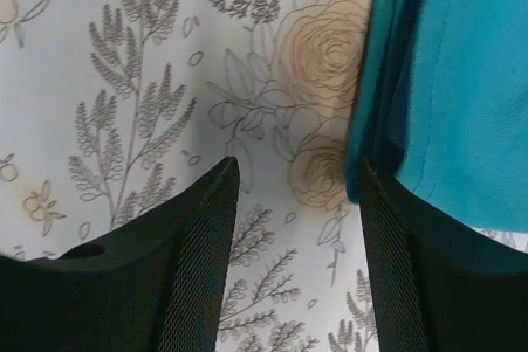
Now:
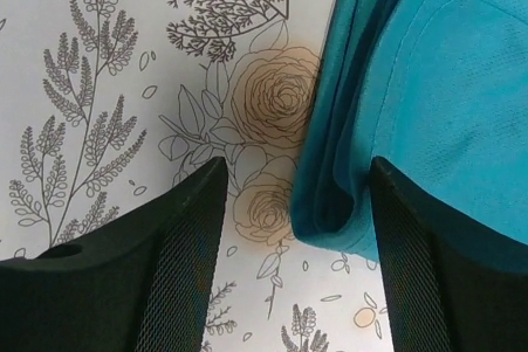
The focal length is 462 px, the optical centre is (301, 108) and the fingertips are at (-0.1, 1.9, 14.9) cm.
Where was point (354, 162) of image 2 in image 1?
[410, 119]
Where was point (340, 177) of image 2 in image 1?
[395, 136]
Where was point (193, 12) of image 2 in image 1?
out of view
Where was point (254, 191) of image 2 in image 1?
[309, 154]
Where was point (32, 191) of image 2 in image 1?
[90, 165]
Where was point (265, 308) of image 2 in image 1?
[328, 274]
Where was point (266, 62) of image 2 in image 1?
[312, 19]
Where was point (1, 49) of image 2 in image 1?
[49, 26]
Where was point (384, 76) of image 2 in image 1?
[438, 24]
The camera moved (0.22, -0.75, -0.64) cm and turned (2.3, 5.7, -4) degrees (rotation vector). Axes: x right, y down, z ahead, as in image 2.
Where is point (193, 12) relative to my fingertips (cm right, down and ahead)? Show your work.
Same point in image 1: out of view, so can't triangulate
Depth ≈ 15.0 cm
Right of the camera = (x - centre x) × depth / focal length = (193 - 301) × 15.0 / 462 = -3.5 cm
Down from the camera = (y - centre y) × depth / focal length = (12 - 108) × 15.0 / 462 = -3.1 cm
Offset = (right, down, depth) - fingertips = (-3.5, -3.1, 15.0) - (-0.1, 1.9, 14.9) = (-3.4, -5.0, 0.1) cm
If I closed now, would that point be between the fingertips? no
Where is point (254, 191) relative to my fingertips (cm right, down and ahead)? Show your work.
Same point in image 1: (309, 154)
Lens distortion: small
Without the rotation = (309, 154) rotated by (-2.3, -5.7, 4) degrees = (259, 172)
Parallax in y = 172 - 191 = -19 px
Pixels from centre = 172 - 108 = 64 px
Depth = (focal length × move down - pixels from centre × move ahead) / parallax = (462 × (-0.75) - 64 × (-0.64)) / (-19) = (-346.5 - (-40.96)) / (-19) = -305.54 / (-19) = 16.1 cm
Right of the camera = (x - centre x) × depth / focal length = (254 - 301) × 16.1 / 462 = -1.6 cm
Down from the camera = (y - centre y) × depth / focal length = (191 - 108) × 16.1 / 462 = 2.9 cm
Offset = (right, down, depth) - fingertips = (-1.6, 2.9, 16.1) - (-0.1, 1.9, 14.9) = (-1.5, 1.0, 1.2) cm
If I closed now, would that point be between the fingertips? maybe
